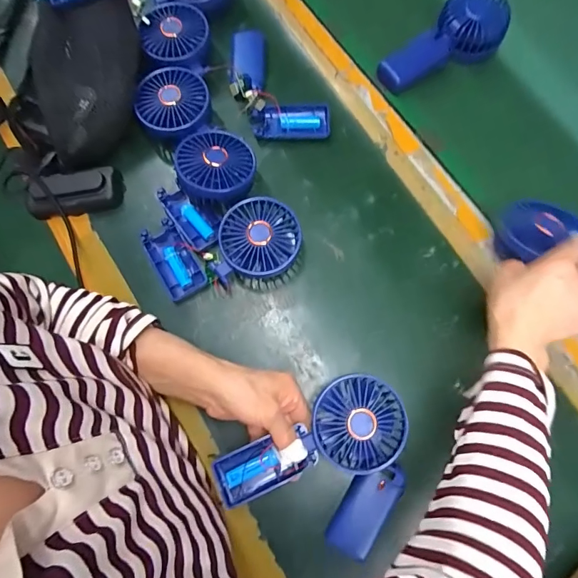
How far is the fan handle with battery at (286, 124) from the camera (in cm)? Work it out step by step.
Endpoints: (251, 123), (330, 122)
Real size ≈ 9.7 cm
Size in the image = √((330 − 251)² + (123 − 122)²) = 79 px
Focal length ≈ 400 px
Depth = focal length × real size ÷ size in the image = 400 × 9.7 ÷ 79 = 49.1 cm
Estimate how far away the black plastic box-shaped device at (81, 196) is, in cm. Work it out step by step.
Endpoints: (26, 201), (124, 185)
Real size ≈ 11.5 cm
Size in the image = √((124 − 26)² + (201 − 185)²) = 99 px
Depth = focal length × real size ÷ size in the image = 400 × 11.5 ÷ 99 = 46.5 cm
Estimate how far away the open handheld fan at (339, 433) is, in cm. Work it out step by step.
Endpoints: (212, 465), (407, 418)
Real size ≈ 18.6 cm
Size in the image = √((407 − 212)² + (465 − 418)²) = 201 px
Depth = focal length × real size ÷ size in the image = 400 × 18.6 ÷ 201 = 37.0 cm
